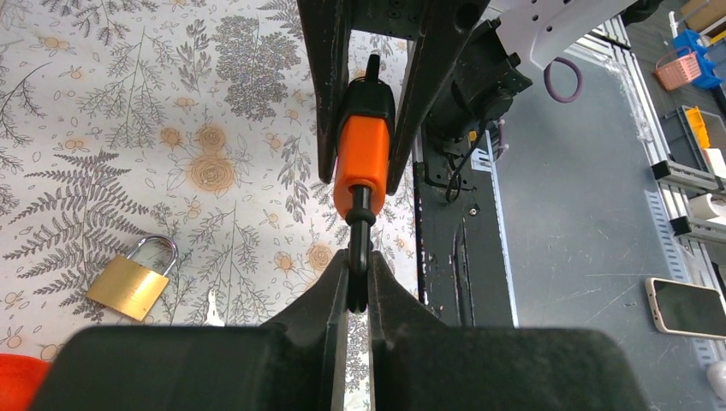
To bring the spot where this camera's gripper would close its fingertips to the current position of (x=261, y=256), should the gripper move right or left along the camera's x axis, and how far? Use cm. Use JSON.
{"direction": "left", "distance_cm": 10.0}

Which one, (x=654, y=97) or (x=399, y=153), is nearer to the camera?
(x=399, y=153)

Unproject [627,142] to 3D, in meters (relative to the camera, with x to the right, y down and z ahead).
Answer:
(0.494, -0.126, 0.687)

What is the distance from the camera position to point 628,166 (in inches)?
25.91

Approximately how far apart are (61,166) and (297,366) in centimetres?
39.3

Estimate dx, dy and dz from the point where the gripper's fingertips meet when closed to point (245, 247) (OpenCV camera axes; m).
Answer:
(-0.115, 0.019, 0.212)

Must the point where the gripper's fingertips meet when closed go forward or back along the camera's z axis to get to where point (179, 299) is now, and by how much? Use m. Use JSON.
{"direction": "forward", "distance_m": 0.175}

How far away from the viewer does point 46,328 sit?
283 mm

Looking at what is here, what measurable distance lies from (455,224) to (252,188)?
248 millimetres

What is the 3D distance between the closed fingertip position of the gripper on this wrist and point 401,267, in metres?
0.275

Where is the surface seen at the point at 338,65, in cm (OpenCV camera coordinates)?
(-1.0, -5.4, 13.9)

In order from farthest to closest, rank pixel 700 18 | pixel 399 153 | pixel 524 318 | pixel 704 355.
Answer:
pixel 700 18 → pixel 704 355 → pixel 524 318 → pixel 399 153

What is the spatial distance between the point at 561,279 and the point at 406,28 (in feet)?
1.464

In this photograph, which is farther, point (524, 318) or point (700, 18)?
point (700, 18)

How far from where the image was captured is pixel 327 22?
12.9cm

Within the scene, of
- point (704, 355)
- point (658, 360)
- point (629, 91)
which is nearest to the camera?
point (658, 360)

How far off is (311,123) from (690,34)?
3.726m

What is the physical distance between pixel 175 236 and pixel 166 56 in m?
0.209

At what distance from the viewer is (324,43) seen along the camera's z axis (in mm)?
133

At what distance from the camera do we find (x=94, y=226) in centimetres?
32.0

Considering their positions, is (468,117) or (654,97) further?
(654,97)

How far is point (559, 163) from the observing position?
587 millimetres

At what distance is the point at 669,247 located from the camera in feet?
2.022

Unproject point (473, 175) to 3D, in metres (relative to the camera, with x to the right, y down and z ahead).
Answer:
(0.149, -0.047, 0.505)

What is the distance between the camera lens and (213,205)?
0.365 metres

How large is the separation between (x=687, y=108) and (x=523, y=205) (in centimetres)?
274.3

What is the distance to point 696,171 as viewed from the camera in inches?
27.21
